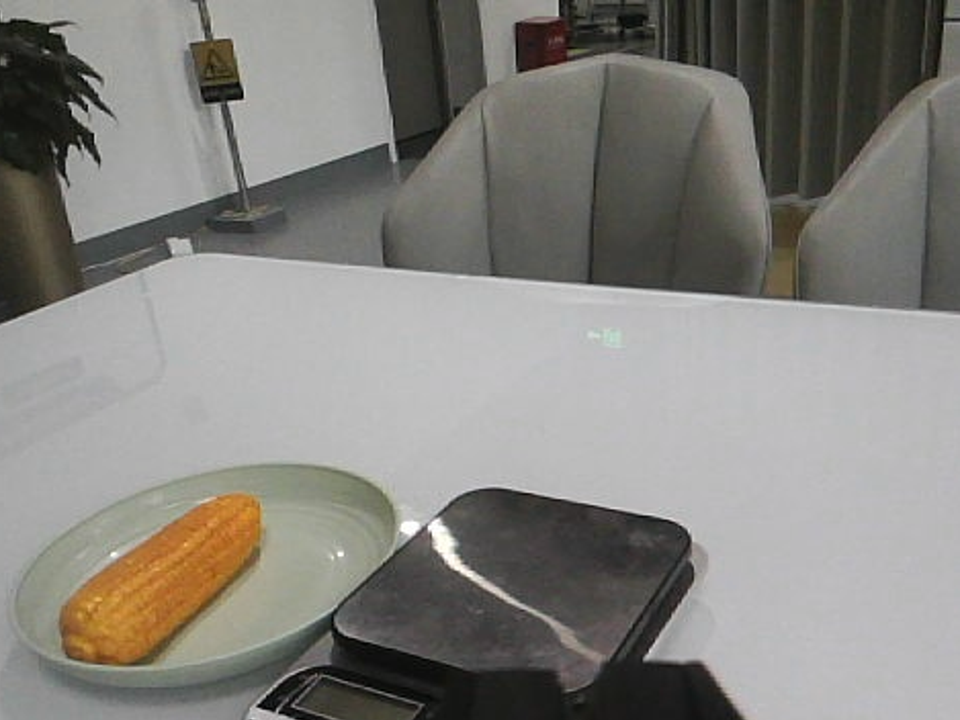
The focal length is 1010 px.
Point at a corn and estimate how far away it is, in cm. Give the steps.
Location: (132, 608)
Endpoints: (66, 652), (260, 520)
Apparent size = sqrt((260 - 66)**2 + (652 - 520)**2) = 235 px
Physical size ~ 12.2 cm
Distance = focal length * physical size / apparent size = 1010 * 12.2 / 235 = 52.4 cm
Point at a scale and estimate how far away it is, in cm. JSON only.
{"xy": [516, 581], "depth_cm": 47.6}
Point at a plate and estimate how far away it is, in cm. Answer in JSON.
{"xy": [330, 522], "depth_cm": 59.5}
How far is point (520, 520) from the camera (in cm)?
52.6
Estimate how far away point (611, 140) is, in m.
1.262
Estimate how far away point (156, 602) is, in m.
0.491
